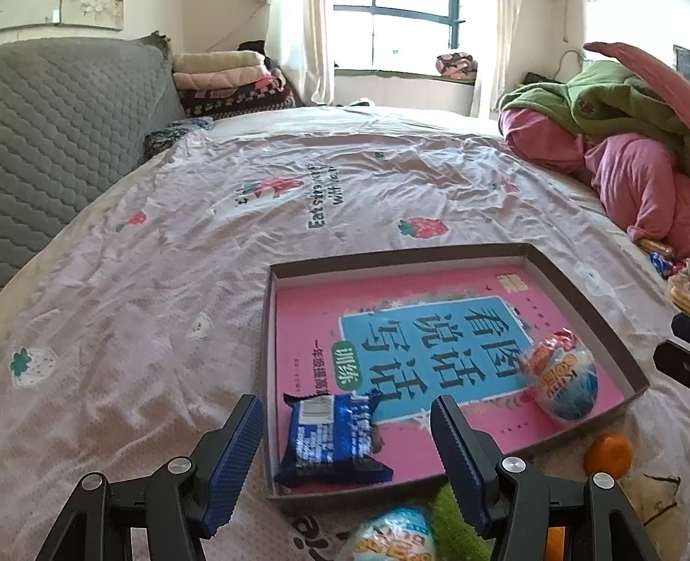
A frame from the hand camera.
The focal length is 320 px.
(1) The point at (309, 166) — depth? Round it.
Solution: 25 inches
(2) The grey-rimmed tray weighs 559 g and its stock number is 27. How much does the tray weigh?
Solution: The tray weighs 559 g.
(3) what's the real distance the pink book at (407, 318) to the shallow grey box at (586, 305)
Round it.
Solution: 7 inches
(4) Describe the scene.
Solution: A bed with a strawberry-patterned sheet fills most of the view, with folded bedding and a bright window at the back. Closer to the camera are wrapped items, oranges and a pink surface with Chinese writing. Black gripper fingers reach in from the bottom edge.
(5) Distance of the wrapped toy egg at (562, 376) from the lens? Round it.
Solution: 7 inches
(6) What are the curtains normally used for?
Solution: Covering windows and blocking light
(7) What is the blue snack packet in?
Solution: A shallow grey-rimmed tray
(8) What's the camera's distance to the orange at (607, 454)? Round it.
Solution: 6 inches
